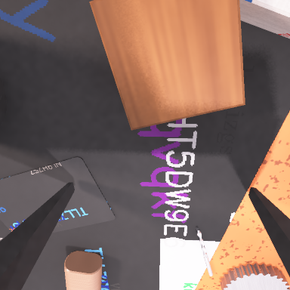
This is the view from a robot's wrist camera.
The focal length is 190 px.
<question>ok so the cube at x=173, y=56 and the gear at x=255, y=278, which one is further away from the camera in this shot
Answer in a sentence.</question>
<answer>From the camera's viewpoint, the farther of the cube at x=173, y=56 and the gear at x=255, y=278 is the gear.</answer>
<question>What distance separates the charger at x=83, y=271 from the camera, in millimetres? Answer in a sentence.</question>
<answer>From where the picture was taken, the charger at x=83, y=271 is about 145 mm away.</answer>
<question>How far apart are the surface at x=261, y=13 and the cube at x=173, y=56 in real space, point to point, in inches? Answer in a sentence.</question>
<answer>The actual distance between the surface at x=261, y=13 and the cube at x=173, y=56 is close to 1.5 in.</answer>
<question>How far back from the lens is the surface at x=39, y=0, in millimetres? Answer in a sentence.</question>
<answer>Along the camera's viewing axis, the surface at x=39, y=0 is 85 mm out.</answer>
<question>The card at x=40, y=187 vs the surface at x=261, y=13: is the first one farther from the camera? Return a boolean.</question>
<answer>True</answer>
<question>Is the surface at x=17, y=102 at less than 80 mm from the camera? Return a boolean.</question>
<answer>False</answer>
